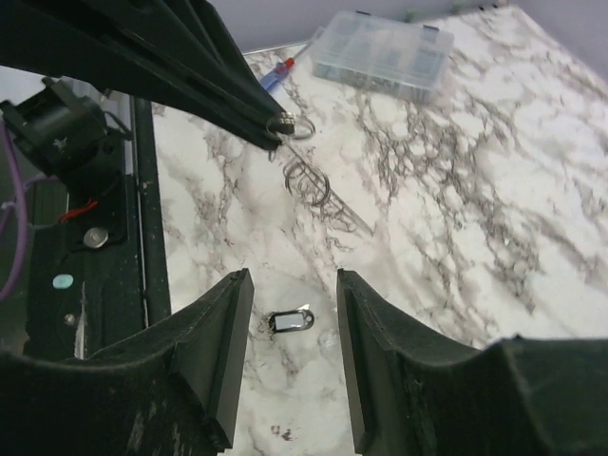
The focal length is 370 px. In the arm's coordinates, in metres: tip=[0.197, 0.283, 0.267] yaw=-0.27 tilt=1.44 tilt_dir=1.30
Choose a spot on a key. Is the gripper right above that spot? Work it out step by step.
Key: at (292, 321)
Going straight down, the gripper lands at: (305, 392)
Offset right in the image ~ -0.014 m
Offset up in the image ~ 0.071 m
Image right, in the arm's axes = (cos(yaw), sin(yaw)) = (cos(-0.27), sin(-0.27)) = (0.964, -0.267)
Image up, in the arm's axes = (-sin(yaw), cos(yaw)) = (0.267, 0.964)
Move = offset right * image right + offset up * image up = -0.014 * (0.964, -0.267) + 0.071 * (0.267, 0.964) = (0.005, 0.072) m
Goal = tip + move = (0.197, 0.283) + (0.005, 0.072) = (0.202, 0.355) m
Distance to move = sqrt(0.005**2 + 0.072**2) = 0.072 m
Lined up (within 0.02 m)? 0.072 >= 0.02, so no
